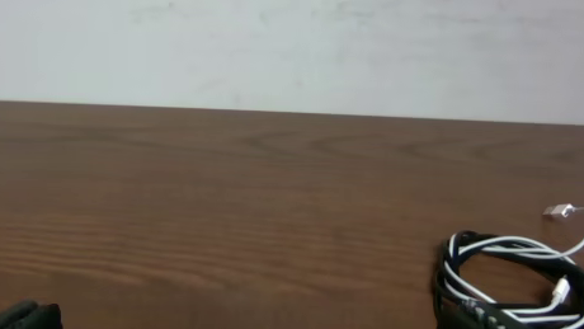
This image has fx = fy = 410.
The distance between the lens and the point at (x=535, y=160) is 20.8 in.
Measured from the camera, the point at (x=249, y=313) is 11.5 in away.
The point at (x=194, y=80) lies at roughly 23.1 in from the camera.
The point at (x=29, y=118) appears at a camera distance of 21.5 in.
